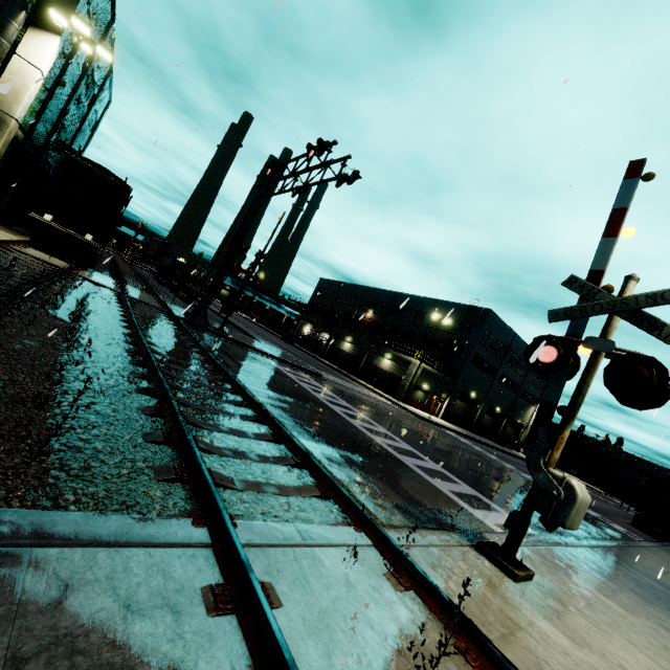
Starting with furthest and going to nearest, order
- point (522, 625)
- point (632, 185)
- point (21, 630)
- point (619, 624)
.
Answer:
point (632, 185), point (619, 624), point (522, 625), point (21, 630)

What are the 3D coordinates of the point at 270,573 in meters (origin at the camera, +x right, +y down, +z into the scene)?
(-0.54, 2.00, 2.81)

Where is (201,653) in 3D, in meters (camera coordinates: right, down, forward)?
(-0.77, 1.85, 1.94)

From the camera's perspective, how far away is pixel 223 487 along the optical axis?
12.6 feet

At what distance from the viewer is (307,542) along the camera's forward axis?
3430mm

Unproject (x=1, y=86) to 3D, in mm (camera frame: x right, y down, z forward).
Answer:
(-1233, -920, 1239)

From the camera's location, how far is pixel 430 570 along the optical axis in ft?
13.6

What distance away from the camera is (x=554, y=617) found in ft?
14.7

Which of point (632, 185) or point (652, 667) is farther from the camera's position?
point (632, 185)

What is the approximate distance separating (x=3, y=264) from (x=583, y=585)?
16.5 meters

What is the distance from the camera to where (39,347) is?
5.53m

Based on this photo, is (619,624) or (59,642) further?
(619,624)

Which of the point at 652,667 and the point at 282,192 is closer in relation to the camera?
the point at 652,667

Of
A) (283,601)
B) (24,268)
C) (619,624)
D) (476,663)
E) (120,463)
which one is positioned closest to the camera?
(283,601)

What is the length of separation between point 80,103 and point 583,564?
37.7 metres

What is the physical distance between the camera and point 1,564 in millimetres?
1897

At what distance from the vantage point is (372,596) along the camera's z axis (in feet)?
10.3

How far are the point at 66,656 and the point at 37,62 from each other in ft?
74.7

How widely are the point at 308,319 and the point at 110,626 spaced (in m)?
67.2

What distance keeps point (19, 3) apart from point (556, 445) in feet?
78.1

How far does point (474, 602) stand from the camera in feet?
12.8

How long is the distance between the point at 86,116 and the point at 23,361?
3421 centimetres

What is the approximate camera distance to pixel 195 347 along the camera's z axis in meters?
11.3
